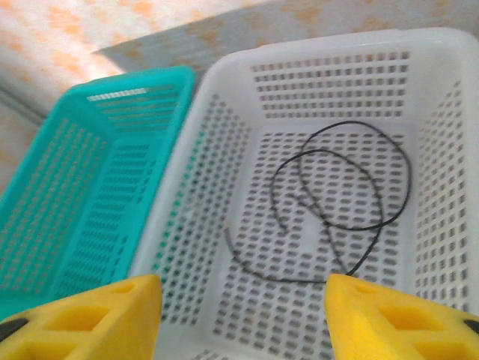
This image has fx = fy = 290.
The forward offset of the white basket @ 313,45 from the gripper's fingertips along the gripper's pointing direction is twenty-six centimetres.
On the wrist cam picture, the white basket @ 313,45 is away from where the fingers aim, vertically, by six centimetres up.
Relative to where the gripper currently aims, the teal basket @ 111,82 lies nineteen centimetres left and one centimetre up.
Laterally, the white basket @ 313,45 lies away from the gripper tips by seven centimetres right.
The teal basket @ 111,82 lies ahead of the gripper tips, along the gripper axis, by thirty-six centimetres.
